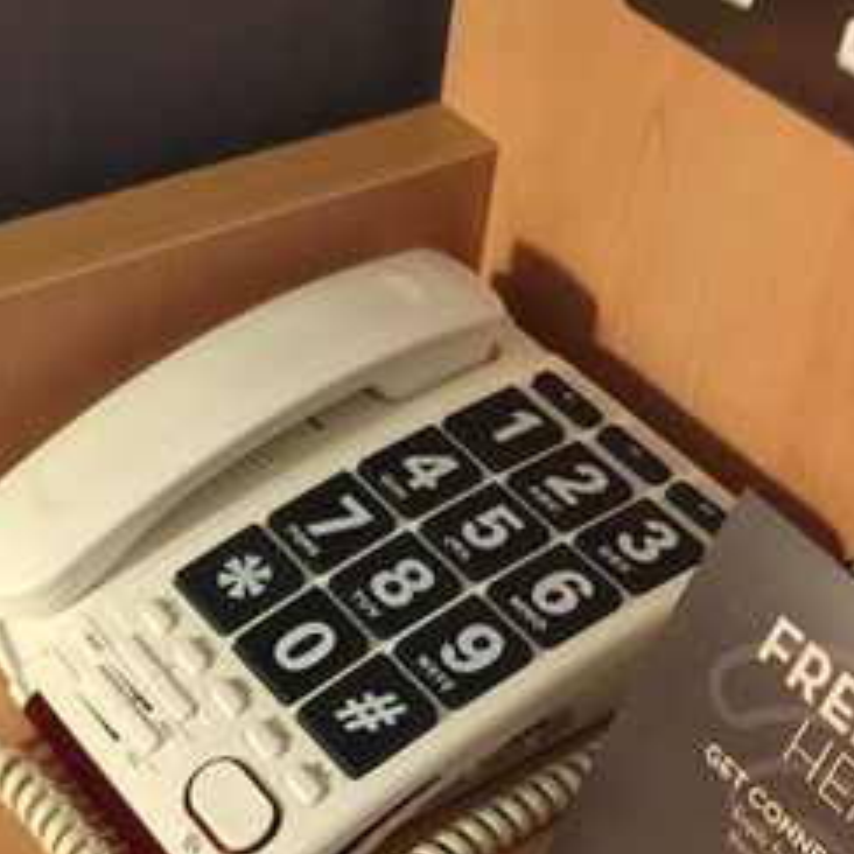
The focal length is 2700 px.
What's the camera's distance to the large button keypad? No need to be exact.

75 cm

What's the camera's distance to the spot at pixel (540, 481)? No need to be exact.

78 cm

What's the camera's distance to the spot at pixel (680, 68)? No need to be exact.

78 cm

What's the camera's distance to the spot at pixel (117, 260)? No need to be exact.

80 cm

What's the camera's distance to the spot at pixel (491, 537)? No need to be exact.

76 cm

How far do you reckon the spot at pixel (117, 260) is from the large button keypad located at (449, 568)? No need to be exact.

14 cm

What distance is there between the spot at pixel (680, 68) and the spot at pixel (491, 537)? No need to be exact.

15 cm

